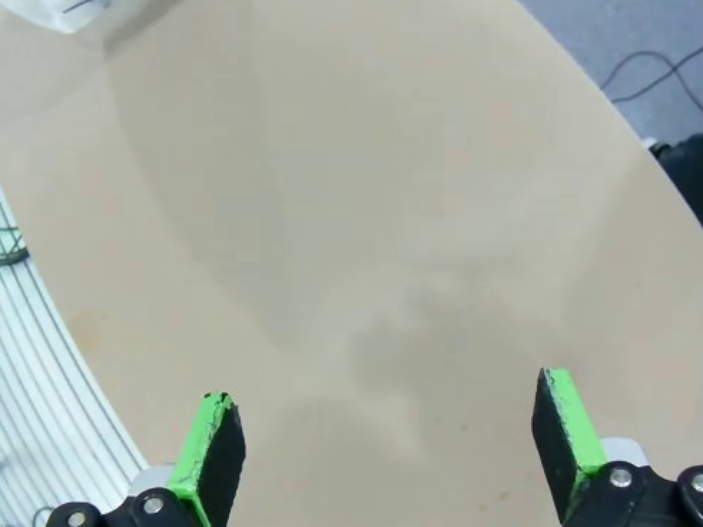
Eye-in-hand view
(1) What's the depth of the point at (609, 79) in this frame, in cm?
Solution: 133.7 cm, roughly.
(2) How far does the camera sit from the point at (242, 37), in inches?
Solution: Looks like 20.7 in.
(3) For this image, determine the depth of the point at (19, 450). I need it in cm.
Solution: 67.9 cm, roughly.
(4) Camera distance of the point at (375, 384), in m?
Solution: Roughly 0.480 m from the viewpoint.
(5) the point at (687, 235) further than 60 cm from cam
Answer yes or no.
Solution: No
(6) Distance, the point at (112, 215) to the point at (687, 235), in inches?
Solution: approx 23.9 in
